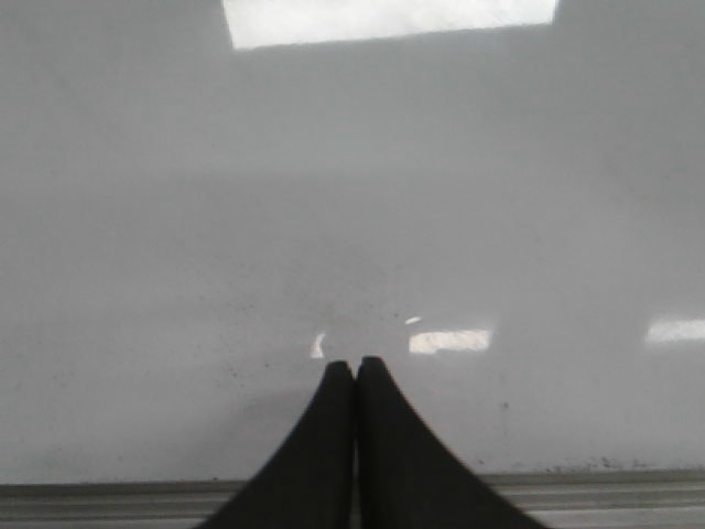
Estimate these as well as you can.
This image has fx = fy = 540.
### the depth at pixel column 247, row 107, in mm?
Close to 154 millimetres.

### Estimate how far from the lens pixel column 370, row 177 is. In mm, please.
About 152 millimetres.

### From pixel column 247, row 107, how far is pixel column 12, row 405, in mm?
I get 104 millimetres.

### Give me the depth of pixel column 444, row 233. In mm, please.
Maybe 150 millimetres.

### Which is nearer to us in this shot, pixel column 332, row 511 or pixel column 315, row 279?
Closer: pixel column 332, row 511

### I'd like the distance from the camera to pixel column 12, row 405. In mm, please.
About 148 millimetres from the camera.

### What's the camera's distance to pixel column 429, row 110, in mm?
Somewhere near 153 millimetres.

